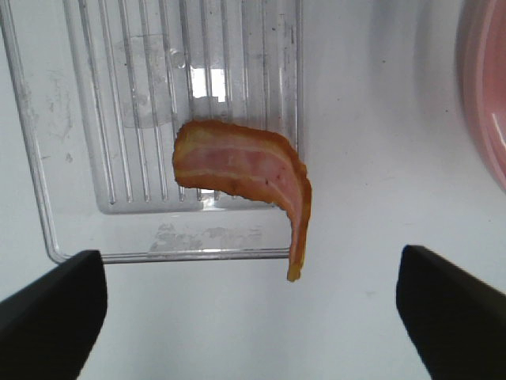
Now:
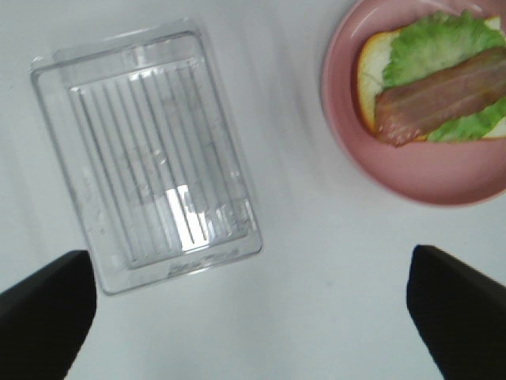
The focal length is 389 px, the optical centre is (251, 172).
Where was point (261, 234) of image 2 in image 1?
hidden
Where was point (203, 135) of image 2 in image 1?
[252, 40]
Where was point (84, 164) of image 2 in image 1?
[58, 42]
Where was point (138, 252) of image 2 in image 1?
[120, 194]
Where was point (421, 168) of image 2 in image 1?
out of view
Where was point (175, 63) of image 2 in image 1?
out of view
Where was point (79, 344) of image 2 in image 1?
on the gripper
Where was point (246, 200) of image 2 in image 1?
hidden
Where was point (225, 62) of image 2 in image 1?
out of view
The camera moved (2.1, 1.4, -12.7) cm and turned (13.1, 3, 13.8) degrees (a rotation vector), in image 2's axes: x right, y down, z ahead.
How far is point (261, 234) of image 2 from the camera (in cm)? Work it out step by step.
In image 1: hidden, so can't triangulate
Depth by eye ≈ 36.0 cm
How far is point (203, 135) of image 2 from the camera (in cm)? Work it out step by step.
In image 1: (252, 40)
Lens distortion: small
With the camera's turn undone = (252, 40) rotated by (-13.1, -3, -13.8) degrees = (212, 138)
Disparity in x = 212 - 203 = 9 px, too small to triangulate
Depth by eye ≈ 35.5 cm
